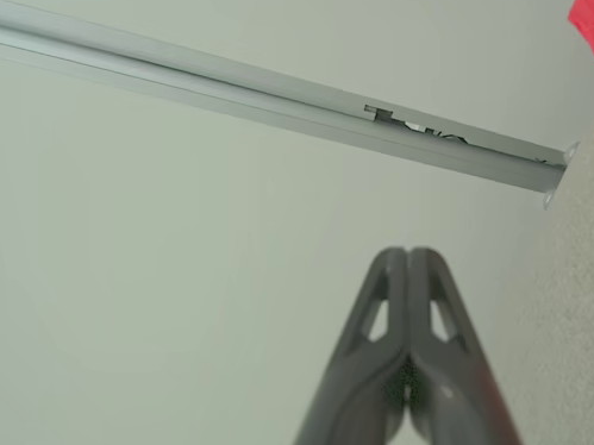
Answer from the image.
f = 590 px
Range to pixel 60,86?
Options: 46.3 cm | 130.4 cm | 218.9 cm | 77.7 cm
77.7 cm
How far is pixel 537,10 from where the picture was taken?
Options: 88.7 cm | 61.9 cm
61.9 cm
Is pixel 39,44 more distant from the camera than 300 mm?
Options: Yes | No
Yes
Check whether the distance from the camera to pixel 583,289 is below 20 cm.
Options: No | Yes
No
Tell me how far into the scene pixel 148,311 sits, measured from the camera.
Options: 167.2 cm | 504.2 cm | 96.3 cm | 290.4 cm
96.3 cm
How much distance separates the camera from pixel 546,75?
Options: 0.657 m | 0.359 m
0.657 m
